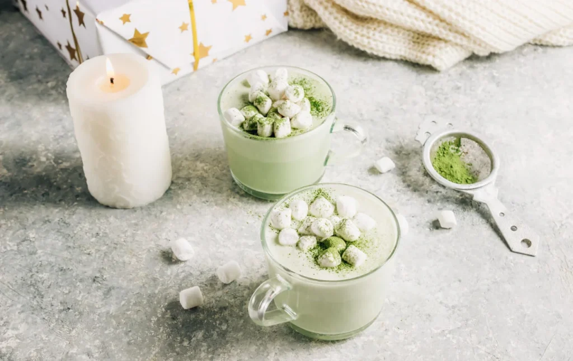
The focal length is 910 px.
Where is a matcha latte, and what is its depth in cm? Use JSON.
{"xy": [327, 260], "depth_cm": 56.4}
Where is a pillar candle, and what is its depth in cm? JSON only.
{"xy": [121, 129], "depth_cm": 63.6}
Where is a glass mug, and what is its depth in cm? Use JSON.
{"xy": [324, 295], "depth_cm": 56.3}
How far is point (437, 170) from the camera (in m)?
0.71
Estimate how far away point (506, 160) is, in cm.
72.6
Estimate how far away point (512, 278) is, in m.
0.64
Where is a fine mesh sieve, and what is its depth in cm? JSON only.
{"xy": [483, 176], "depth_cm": 70.8}
